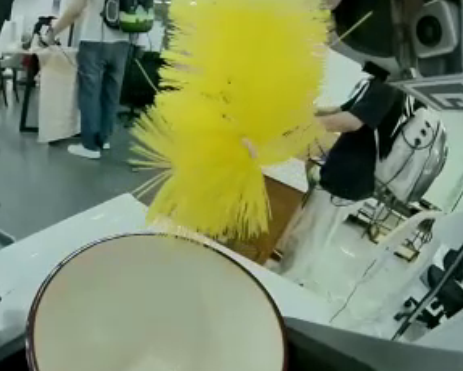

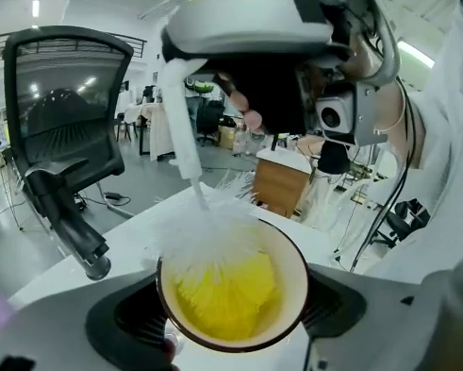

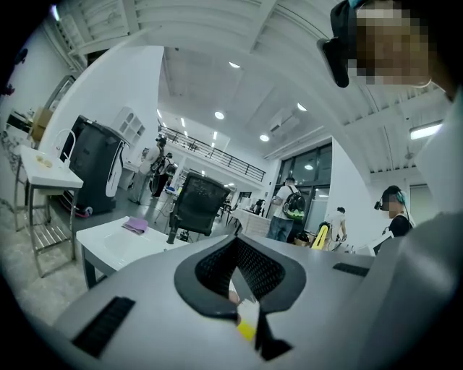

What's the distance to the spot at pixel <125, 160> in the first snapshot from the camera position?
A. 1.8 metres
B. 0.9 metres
A
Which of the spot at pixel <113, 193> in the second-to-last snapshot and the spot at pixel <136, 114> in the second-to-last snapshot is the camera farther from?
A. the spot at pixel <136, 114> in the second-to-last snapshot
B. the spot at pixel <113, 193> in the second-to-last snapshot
A
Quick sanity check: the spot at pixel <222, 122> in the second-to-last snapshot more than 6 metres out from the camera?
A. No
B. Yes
A
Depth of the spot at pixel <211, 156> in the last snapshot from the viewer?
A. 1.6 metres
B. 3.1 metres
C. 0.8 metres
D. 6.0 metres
D
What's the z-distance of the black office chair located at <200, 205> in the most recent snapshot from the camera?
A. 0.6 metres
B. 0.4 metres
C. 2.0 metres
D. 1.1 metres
D
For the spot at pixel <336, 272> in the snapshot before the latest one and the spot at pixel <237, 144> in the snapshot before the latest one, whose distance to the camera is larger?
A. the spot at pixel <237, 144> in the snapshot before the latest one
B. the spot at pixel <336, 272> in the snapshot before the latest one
A
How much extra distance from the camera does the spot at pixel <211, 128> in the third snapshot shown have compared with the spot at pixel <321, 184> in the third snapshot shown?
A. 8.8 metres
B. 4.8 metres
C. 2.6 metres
C
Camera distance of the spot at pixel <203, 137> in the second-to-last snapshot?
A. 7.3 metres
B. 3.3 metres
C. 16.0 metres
B
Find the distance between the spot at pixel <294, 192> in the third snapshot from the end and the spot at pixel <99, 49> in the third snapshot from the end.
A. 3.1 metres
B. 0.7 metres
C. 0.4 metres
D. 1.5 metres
D
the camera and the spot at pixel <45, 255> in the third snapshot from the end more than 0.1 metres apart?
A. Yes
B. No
A
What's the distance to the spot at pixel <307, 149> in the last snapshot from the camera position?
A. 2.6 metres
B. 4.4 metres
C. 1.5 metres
B
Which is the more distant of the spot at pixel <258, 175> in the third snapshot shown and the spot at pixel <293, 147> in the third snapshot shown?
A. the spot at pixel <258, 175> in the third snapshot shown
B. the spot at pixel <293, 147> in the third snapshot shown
A
